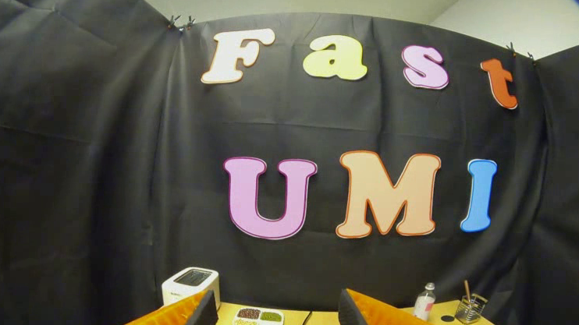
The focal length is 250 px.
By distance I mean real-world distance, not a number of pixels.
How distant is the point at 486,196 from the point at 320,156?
0.672 meters

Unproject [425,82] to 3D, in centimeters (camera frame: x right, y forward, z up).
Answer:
(50.5, 78.6, 34.9)

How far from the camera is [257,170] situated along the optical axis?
780 mm

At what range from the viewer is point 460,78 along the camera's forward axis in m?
0.784

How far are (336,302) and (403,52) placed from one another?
1.063 m

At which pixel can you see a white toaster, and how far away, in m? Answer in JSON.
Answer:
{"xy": [191, 284], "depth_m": 0.572}

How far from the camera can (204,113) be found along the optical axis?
2.775 ft

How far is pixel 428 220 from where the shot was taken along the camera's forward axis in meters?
0.715

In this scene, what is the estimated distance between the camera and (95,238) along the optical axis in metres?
0.533

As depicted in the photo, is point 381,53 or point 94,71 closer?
point 94,71

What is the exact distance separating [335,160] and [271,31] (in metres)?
0.652

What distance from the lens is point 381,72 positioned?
809 millimetres

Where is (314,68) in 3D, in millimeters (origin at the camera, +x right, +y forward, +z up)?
(92, 832, 385)

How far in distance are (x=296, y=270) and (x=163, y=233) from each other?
1.580 ft

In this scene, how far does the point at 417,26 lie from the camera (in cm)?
83.4

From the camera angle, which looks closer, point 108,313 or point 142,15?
point 108,313

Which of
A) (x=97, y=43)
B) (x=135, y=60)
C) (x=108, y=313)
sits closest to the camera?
(x=108, y=313)

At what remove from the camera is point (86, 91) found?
540mm
